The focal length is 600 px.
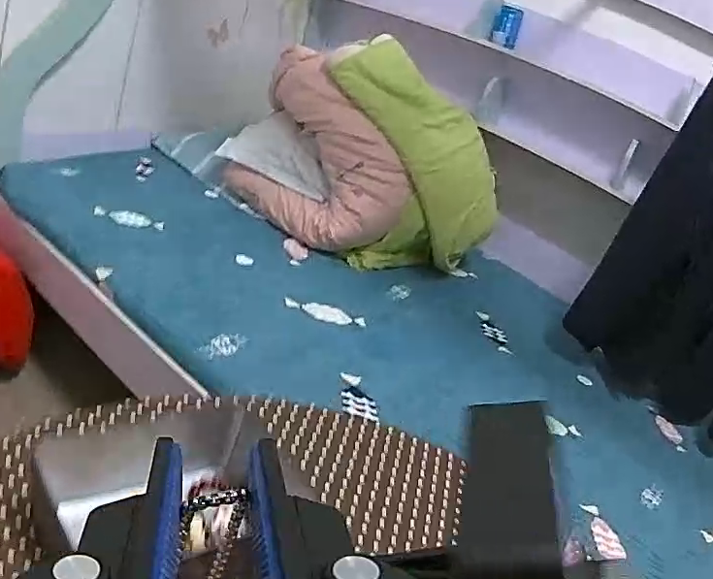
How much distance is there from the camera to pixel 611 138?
156.3 cm

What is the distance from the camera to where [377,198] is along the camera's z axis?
142.1 centimetres

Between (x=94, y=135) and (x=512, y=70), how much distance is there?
124.9 centimetres

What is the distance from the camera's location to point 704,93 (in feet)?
3.69

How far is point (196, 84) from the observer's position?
174.7cm

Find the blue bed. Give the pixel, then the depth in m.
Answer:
(357, 321), 1.252 m

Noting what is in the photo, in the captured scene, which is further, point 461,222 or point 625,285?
point 461,222

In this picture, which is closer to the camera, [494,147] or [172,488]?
[172,488]

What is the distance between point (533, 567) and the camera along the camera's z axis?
0.399 feet

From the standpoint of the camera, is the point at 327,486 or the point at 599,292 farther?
the point at 599,292

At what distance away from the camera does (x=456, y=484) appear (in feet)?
1.58

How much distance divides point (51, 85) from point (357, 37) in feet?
3.42

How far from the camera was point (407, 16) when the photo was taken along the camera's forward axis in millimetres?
1742

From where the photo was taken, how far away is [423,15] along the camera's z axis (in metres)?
1.81

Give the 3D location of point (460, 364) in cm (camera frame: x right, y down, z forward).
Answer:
(22.3, 15.4, 124.5)

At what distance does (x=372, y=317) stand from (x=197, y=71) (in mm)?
997

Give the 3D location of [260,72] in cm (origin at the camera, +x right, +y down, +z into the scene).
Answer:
(-30.5, -75.0, 193.9)

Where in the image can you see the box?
[98, 488]

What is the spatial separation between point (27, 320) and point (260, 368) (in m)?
0.66
